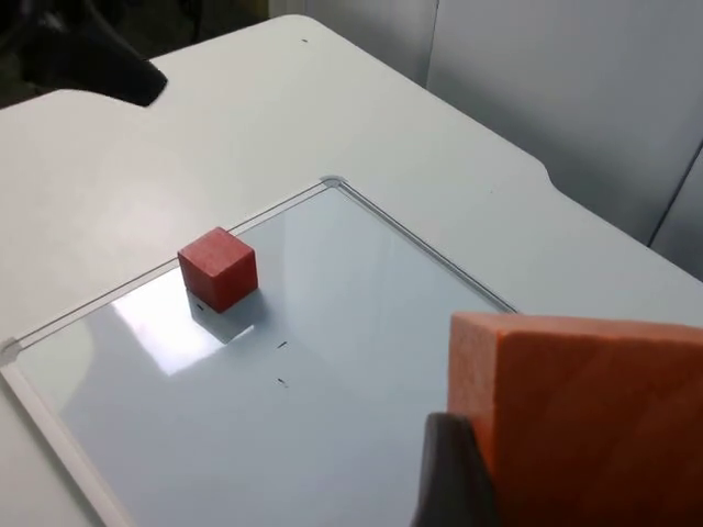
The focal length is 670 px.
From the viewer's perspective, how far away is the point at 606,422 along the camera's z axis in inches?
3.77

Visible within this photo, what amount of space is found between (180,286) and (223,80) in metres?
0.377

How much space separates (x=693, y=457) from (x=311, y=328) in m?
0.525

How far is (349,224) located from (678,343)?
628mm

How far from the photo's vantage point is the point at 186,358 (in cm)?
58.4

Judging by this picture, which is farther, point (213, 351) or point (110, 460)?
point (213, 351)

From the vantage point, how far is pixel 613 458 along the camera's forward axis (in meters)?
0.096

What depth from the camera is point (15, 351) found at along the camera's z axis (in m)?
0.580

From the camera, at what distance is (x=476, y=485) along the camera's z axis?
0.090 m

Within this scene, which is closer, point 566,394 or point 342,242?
point 566,394

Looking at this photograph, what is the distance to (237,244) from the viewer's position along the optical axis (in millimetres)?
612

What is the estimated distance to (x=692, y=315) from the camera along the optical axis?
66.7 centimetres

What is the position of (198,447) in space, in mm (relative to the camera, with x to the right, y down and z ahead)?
(-120, 129, 528)

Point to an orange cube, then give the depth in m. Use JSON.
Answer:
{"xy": [598, 413], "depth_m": 0.096}

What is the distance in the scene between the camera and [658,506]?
3.84 inches

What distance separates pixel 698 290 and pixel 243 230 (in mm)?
472

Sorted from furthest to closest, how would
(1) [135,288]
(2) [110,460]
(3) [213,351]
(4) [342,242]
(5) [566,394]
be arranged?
(4) [342,242] → (1) [135,288] → (3) [213,351] → (2) [110,460] → (5) [566,394]

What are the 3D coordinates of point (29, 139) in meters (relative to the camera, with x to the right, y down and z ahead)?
(-0.374, -0.167, 0.786)

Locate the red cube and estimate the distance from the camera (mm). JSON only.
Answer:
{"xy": [220, 268], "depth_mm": 590}

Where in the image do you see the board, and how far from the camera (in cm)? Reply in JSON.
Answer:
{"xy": [417, 247], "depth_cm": 69.9}
